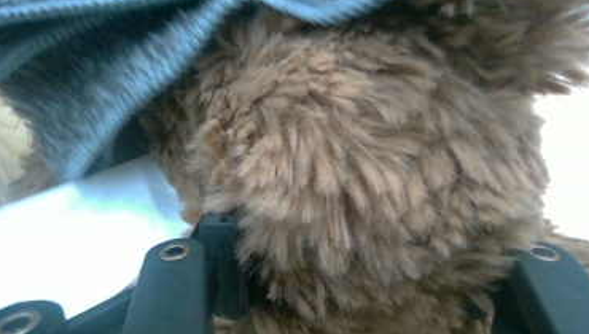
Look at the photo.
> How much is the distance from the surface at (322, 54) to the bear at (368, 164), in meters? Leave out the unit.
0.024
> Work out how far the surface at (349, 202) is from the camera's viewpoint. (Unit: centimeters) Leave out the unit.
6.7
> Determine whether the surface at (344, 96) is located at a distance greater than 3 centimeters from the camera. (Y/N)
Y
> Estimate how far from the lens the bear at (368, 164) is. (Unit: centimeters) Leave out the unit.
6.6
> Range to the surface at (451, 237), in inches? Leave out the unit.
2.6
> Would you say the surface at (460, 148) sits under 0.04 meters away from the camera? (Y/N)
N
